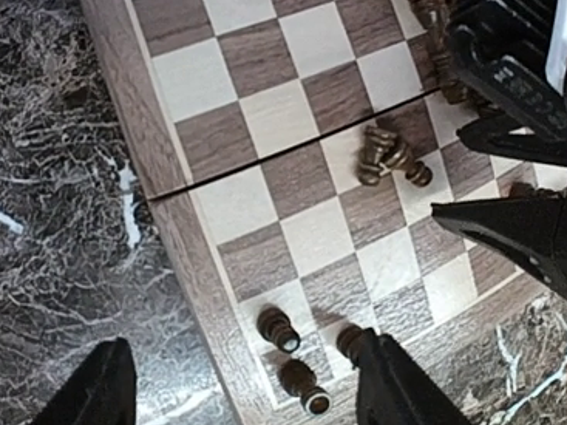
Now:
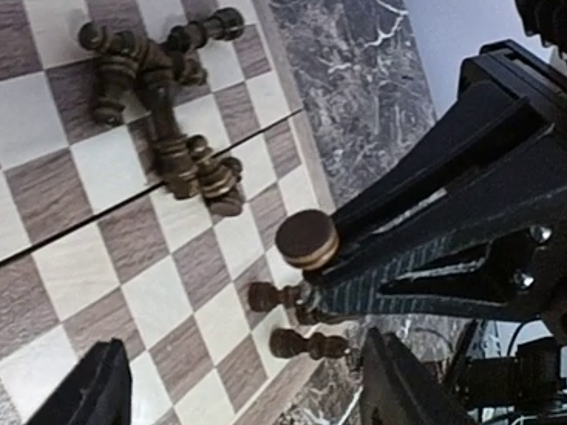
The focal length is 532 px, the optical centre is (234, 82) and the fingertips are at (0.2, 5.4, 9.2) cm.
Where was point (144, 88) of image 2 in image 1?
[419, 12]
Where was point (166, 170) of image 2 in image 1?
[441, 78]
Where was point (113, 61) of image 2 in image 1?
out of view
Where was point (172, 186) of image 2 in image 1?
[445, 91]
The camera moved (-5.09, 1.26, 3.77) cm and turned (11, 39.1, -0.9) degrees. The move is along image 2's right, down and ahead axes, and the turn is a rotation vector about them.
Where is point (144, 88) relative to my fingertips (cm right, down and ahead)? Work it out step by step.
In image 1: (419, 12)
Lens distortion: too large to triangulate
Depth by eye: about 21.8 cm
Right of the camera = (x - centre x) * depth / focal length = (144 - 234) * 21.8 / 532 = -3.7 cm
Down from the camera = (y - centre y) * depth / focal length = (88 - 82) * 21.8 / 532 = 0.2 cm
From the fingertips = (right, down, depth) - fingertips = (-3.7, 0.2, 21.8) - (0.2, 5.4, 9.2) = (-3.9, -5.2, 12.6) cm
If I closed now, would that point be between the fingertips? no
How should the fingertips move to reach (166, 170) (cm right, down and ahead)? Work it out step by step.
In image 1: (441, 78)
Lens distortion: too large to triangulate
Depth by eye: about 21.8 cm
Right of the camera = (x - centre x) * depth / focal length = (166 - 234) * 21.8 / 532 = -2.8 cm
Down from the camera = (y - centre y) * depth / focal length = (170 - 82) * 21.8 / 532 = 3.6 cm
From the fingertips = (right, down, depth) - fingertips = (-2.8, 3.6, 21.8) - (0.2, 5.4, 9.2) = (-3.0, -1.8, 12.6) cm
If I closed now, would that point be between the fingertips? no
